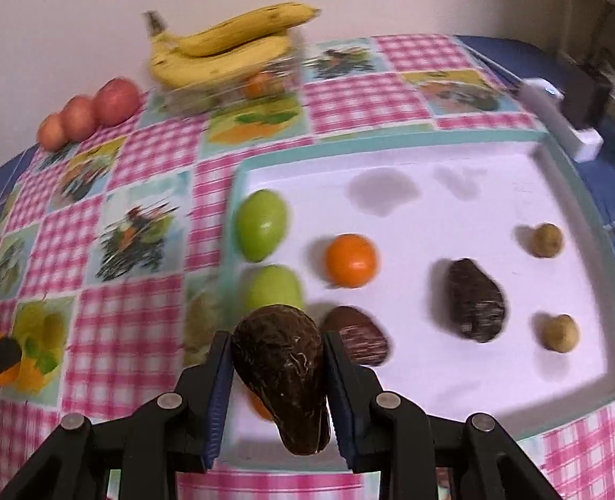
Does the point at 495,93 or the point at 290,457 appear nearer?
the point at 290,457

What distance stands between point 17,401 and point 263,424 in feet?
0.869

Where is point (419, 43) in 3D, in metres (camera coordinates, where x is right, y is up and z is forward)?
(0.173, 0.304, 0.389)

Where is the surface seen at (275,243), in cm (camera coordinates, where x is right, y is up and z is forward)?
(-2.2, 0.4, 22.3)

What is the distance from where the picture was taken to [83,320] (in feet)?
0.782

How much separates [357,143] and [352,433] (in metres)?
0.229

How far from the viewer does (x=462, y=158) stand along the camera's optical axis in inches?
10.15

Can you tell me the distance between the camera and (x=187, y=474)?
16.4 cm

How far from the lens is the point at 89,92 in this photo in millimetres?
436

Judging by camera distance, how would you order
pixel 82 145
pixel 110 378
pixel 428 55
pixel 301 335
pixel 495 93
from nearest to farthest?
pixel 301 335 → pixel 110 378 → pixel 495 93 → pixel 428 55 → pixel 82 145

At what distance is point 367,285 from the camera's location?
215 mm

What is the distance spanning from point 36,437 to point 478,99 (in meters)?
0.562

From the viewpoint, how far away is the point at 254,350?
0.325 feet

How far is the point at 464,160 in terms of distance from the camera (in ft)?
0.844

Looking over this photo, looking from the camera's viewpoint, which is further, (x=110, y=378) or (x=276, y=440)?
(x=110, y=378)

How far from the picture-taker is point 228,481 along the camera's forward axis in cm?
16.1

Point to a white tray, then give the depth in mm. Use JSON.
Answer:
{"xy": [461, 211], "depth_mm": 232}

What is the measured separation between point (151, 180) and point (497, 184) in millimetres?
336

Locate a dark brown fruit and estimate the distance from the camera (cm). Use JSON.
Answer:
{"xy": [281, 380], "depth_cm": 9.4}
